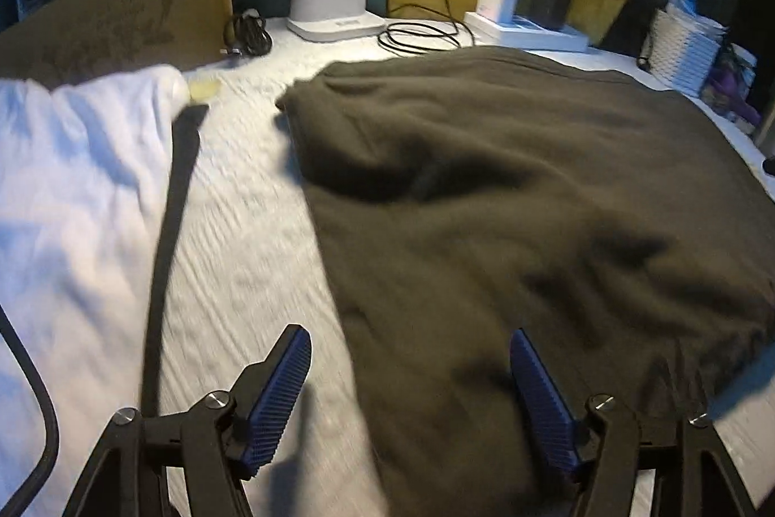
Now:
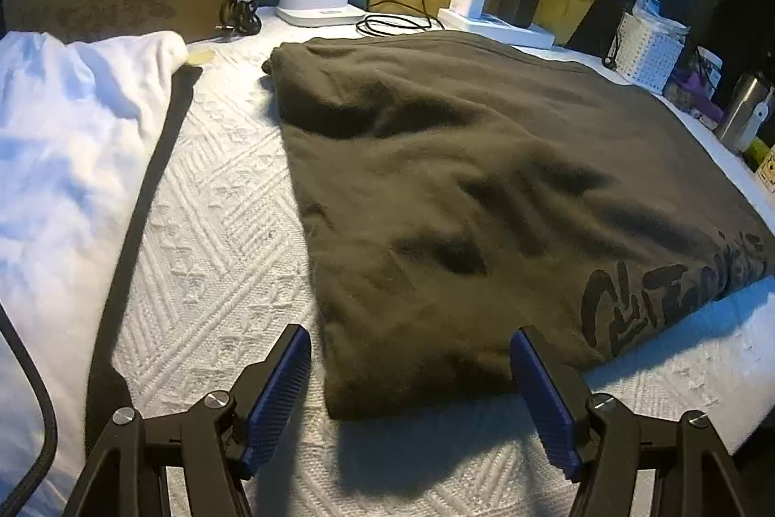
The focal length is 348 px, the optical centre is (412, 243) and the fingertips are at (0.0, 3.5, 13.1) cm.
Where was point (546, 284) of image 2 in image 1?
[605, 382]
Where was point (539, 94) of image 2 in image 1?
[588, 120]
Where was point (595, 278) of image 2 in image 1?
[652, 366]
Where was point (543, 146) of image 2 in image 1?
[601, 201]
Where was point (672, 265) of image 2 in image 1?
[726, 335]
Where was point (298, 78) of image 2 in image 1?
[319, 130]
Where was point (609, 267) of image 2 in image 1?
[667, 351]
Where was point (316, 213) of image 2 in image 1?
[356, 315]
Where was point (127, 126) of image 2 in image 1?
[126, 201]
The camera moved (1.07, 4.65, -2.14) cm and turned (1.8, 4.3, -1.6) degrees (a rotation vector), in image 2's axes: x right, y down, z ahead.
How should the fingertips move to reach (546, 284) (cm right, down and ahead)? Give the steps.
Match in image 1: (605, 382)
Lens distortion: too large to triangulate
Estimated depth ≈ 14.7 cm
Right of the camera ≈ 6.0 cm
Down from the camera ≈ 1.9 cm
Offset = (right, down, depth) − fingertips = (6.0, 1.9, 14.7) − (0.0, 3.5, 13.1) = (6.0, -1.6, 1.6) cm
Between the fingers? no
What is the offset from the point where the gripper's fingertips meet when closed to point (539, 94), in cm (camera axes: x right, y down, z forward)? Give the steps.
Match in image 1: (588, 120)
Lens distortion: too large to triangulate
Estimated depth ≈ 27.2 cm
Right of the camera ≈ 11.2 cm
Down from the camera ≈ -13.2 cm
Offset = (right, down, depth) − fingertips = (11.2, -13.2, 27.2) − (0.0, 3.5, 13.1) = (11.2, -16.7, 14.1) cm
Between the fingers? no
